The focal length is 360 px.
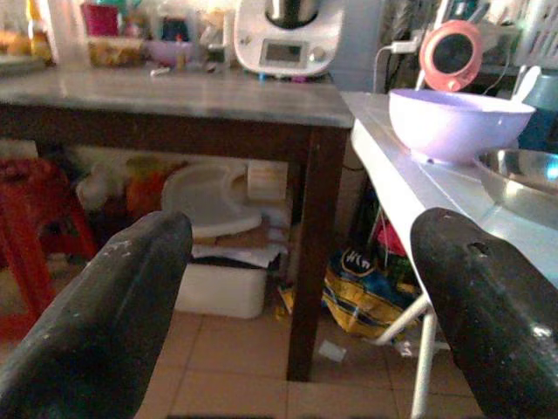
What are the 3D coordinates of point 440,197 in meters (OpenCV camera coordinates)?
(0.130, -0.009, 0.291)

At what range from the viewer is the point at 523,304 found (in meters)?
0.060

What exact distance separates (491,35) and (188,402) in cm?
110.0

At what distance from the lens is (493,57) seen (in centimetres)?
81.9

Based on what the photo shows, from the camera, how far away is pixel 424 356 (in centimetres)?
70.7

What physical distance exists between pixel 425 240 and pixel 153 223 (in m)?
0.069

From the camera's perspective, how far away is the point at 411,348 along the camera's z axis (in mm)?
847

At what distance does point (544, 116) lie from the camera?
363mm

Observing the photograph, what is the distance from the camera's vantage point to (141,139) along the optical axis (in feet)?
2.030

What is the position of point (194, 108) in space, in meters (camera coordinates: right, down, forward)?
(-0.140, -0.161, 0.575)

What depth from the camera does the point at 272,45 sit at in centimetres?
89.4

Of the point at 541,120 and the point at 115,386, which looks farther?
the point at 541,120

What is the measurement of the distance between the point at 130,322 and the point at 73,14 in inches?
39.74

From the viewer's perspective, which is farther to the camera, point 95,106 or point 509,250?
point 95,106

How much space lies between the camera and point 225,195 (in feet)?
3.738

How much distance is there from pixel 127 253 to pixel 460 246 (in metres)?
0.070

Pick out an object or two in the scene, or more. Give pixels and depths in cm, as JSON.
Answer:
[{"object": "bowl", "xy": [449, 122], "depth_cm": 33.1}]

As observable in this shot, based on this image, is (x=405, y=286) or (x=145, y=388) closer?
(x=145, y=388)
